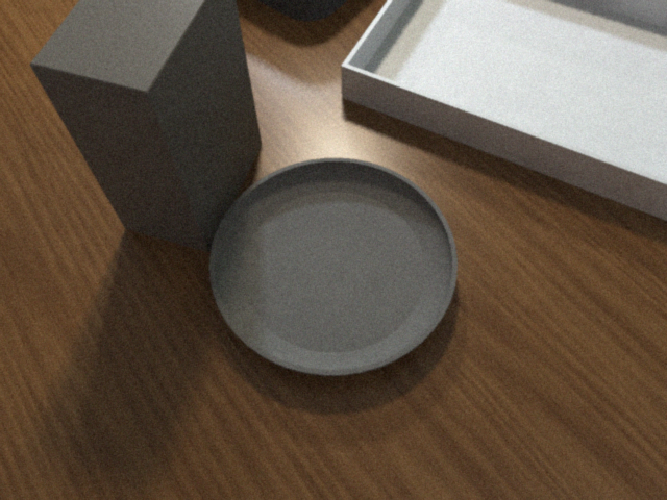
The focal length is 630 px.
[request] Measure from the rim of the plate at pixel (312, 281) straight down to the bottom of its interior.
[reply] 0.018 m
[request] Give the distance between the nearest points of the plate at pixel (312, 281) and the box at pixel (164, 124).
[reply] 0.007 m
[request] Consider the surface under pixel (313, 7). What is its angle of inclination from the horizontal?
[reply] 90°
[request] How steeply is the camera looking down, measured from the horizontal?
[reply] 60°
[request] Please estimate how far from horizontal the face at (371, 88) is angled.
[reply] 90°
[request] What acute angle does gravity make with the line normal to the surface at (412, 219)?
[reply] 24°
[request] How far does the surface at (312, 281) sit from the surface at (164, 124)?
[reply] 0.181 m
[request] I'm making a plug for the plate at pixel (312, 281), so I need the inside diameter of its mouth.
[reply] 0.191 m
